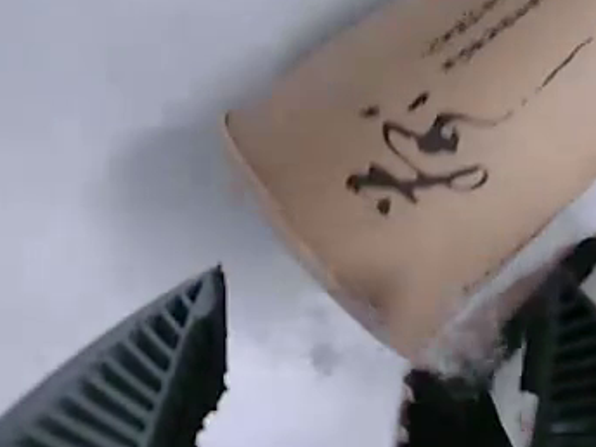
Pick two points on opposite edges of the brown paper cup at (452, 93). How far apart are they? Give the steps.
Physical size ≈ 5.6 cm
Opposite edges: (374, 14), (562, 206)
Size in the image = sqrt((562 - 374)^2 + (206 - 14)^2) = 269 px
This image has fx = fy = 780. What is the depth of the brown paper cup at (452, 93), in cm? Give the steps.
Depth = focal length * physical size / size in the image = 780 * 5.6 / 269 = 16.2 cm
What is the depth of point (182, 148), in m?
0.219
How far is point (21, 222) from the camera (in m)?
0.228
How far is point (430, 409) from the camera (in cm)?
24.8
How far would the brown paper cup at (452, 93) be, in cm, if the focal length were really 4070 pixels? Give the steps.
Depth = focal length * physical size / size in the image = 4070 * 5.6 / 269 = 84.7 cm
